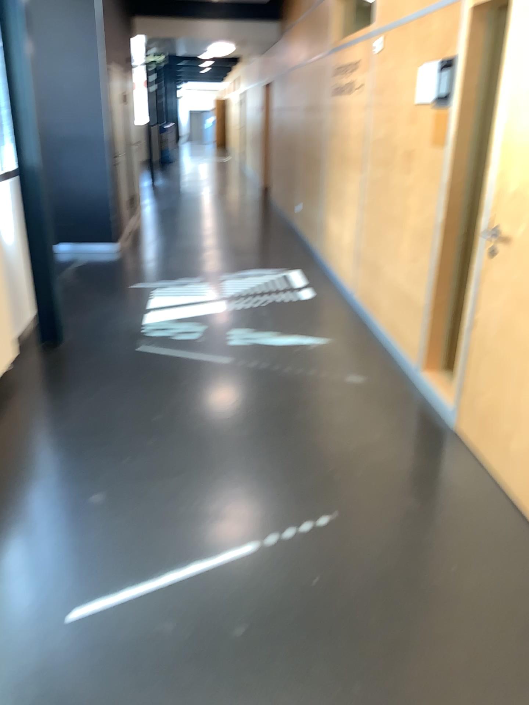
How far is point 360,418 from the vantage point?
3.11m

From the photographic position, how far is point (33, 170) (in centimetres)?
368

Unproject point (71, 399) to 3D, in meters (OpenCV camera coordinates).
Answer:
(-1.05, 0.30, 3.23)

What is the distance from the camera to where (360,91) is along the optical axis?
4.55 meters

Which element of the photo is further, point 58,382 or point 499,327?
point 58,382

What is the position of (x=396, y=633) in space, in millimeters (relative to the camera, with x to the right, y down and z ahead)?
(420, 909, 1852)

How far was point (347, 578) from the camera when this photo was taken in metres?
2.06

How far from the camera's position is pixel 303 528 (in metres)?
2.29

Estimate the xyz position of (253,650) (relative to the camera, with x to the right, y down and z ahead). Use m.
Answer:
(-0.03, 0.92, 1.77)

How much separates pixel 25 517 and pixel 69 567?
0.37m

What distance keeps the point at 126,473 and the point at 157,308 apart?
90.4 inches

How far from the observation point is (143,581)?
2.02 m

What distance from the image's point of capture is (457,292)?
11.0ft

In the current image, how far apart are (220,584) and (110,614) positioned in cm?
37

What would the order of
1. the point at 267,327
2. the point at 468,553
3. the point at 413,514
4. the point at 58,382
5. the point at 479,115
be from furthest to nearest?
the point at 267,327
the point at 58,382
the point at 479,115
the point at 413,514
the point at 468,553

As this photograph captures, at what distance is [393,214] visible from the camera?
3.95 metres

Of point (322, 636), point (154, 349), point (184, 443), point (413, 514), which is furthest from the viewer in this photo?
point (154, 349)

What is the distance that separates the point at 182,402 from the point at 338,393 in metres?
0.89

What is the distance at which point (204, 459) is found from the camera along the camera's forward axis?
8.96 ft

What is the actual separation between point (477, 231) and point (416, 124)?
119cm

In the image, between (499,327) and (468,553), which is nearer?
(468,553)

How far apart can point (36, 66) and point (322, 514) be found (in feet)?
9.95

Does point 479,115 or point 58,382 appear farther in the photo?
point 58,382
